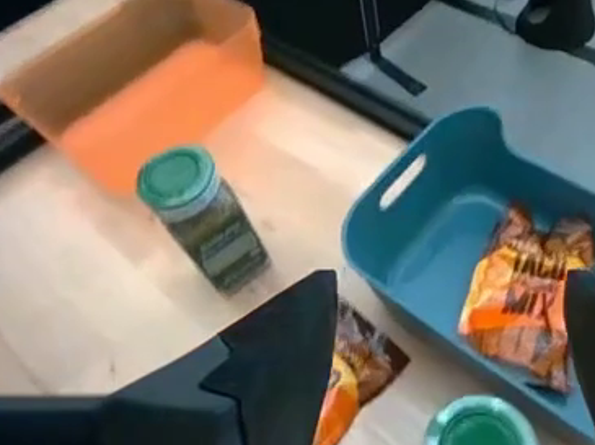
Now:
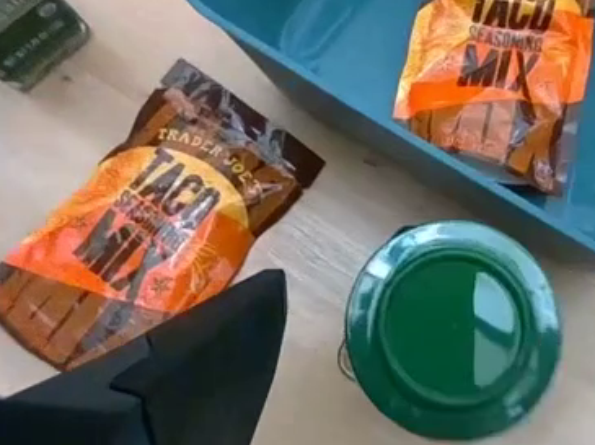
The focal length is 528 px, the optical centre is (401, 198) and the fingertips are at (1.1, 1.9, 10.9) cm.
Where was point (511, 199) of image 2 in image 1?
[533, 396]
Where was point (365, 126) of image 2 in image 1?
[438, 339]
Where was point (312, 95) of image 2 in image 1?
[405, 316]
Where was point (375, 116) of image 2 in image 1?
[447, 334]
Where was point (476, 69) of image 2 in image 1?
[514, 303]
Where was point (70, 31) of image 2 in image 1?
[261, 263]
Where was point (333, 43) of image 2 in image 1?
[417, 276]
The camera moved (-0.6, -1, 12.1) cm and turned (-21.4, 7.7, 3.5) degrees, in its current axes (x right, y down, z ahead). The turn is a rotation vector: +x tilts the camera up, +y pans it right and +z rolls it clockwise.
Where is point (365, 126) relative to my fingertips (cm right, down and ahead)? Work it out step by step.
Same point in image 1: (438, 339)
Lens distortion: small, but the shift is too small to rely on once the turn is undone
Depth: about 16.3 cm
Right of the camera = (x - centre x) * depth / focal length = (365 - 401) * 16.3 / 528 = -1.1 cm
Down from the camera = (y - centre y) * depth / focal length = (126 - 198) * 16.3 / 528 = -2.2 cm
From the fingertips = (right, down, depth) - fingertips = (-1.1, -2.2, 16.3) - (1.1, 1.9, 10.9) = (-2.2, -4.1, 5.4) cm
Between the fingers? no
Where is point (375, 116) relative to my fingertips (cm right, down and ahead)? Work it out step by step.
Same point in image 1: (447, 334)
Lens distortion: small, but the shift is too small to rely on once the turn is undone
Depth: about 14.5 cm
Right of the camera = (x - centre x) * depth / focal length = (375 - 401) * 14.5 / 528 = -0.7 cm
Down from the camera = (y - centre y) * depth / focal length = (116 - 198) * 14.5 / 528 = -2.3 cm
From the fingertips = (right, down, depth) - fingertips = (-0.7, -2.3, 14.5) - (1.1, 1.9, 10.9) = (-1.8, -4.2, 3.6) cm
Between the fingers? no
